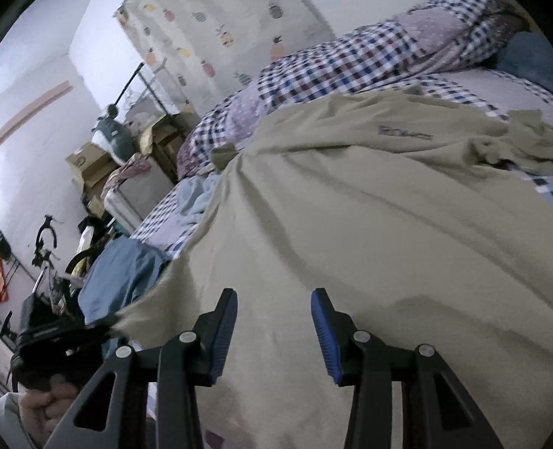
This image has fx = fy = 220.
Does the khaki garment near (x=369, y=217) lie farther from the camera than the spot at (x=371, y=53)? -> no
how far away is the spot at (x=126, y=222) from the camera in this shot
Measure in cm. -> 126.9 cm
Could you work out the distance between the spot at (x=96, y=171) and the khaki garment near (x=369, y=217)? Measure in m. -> 1.896 m
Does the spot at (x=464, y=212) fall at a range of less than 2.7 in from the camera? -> no
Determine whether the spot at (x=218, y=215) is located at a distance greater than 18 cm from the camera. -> yes
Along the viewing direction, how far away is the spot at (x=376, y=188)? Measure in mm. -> 218 mm
